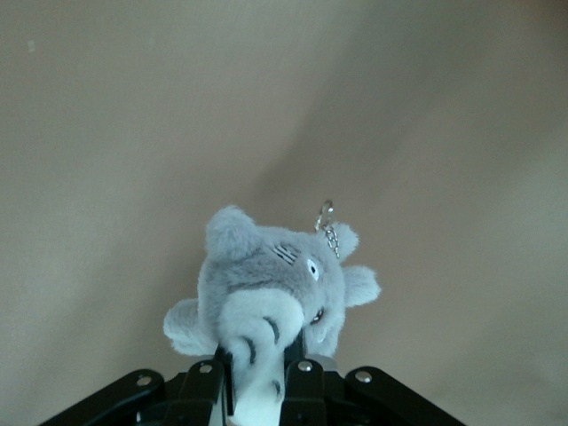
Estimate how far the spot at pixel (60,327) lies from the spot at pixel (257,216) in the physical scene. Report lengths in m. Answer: It comes to 0.221 metres.
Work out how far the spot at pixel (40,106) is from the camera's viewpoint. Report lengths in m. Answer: Its depth is about 0.265 metres.
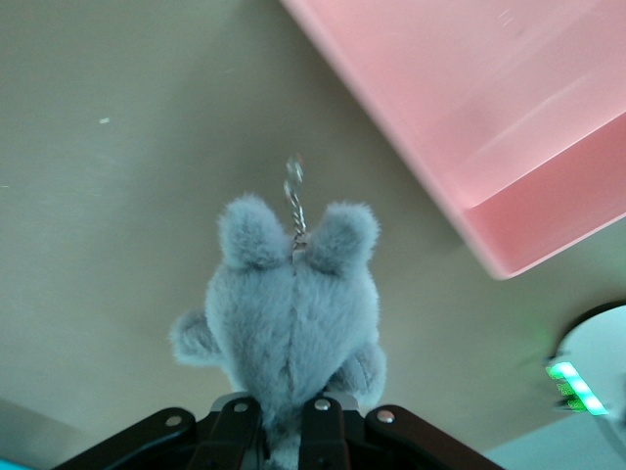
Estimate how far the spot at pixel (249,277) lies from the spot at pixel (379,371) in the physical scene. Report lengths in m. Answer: It comes to 0.065 metres.
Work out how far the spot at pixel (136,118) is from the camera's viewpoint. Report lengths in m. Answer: Its depth is about 0.336 metres.
